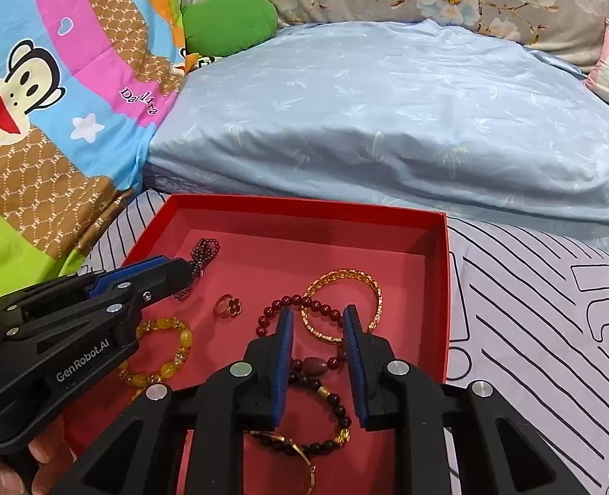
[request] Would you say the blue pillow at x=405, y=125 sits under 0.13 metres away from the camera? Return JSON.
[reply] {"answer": false}
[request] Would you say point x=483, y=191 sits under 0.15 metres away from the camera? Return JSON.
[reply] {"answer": false}
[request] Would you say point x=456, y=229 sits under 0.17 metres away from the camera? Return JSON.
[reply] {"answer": false}
